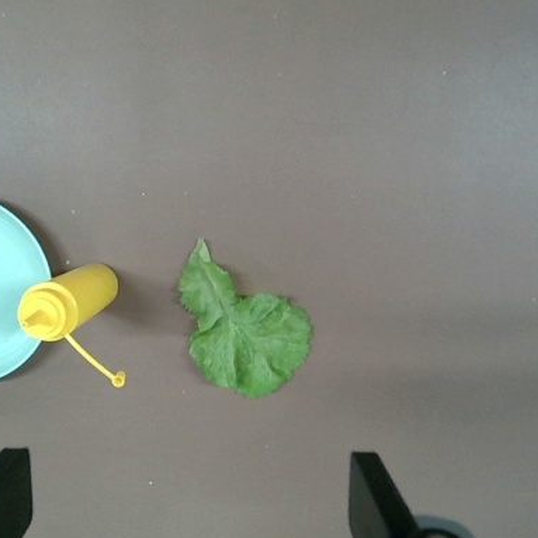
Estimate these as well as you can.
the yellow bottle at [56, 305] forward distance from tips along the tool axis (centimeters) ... 25.3
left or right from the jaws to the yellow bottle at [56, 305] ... left
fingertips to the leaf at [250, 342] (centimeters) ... 39.6
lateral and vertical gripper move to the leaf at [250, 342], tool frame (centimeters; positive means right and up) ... 3.5, -6.3
